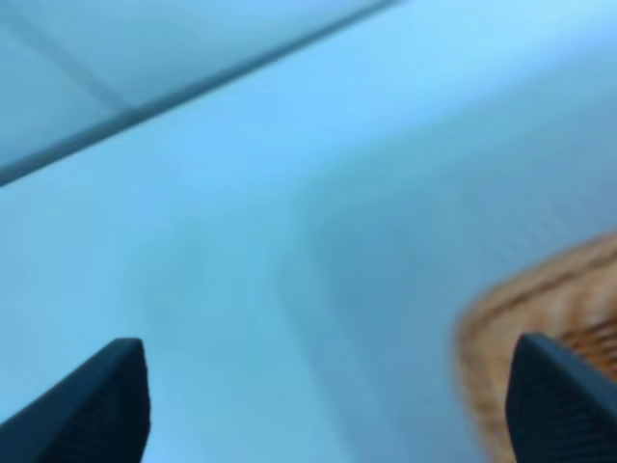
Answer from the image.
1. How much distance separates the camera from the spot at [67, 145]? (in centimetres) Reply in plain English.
The spot at [67, 145] sits 36.0 centimetres from the camera.
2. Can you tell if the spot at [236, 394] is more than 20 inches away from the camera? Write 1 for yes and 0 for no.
0
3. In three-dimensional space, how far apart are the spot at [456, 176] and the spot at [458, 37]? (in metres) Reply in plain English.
Taking depth into account, the spot at [456, 176] and the spot at [458, 37] are 0.079 metres apart.
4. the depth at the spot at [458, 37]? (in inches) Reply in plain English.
The spot at [458, 37] sits 13.0 inches from the camera.
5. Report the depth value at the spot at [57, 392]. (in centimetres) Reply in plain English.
The spot at [57, 392] sits 9.7 centimetres from the camera.
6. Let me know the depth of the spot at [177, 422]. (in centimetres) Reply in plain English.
The spot at [177, 422] lies at roughly 32.2 centimetres from the camera.
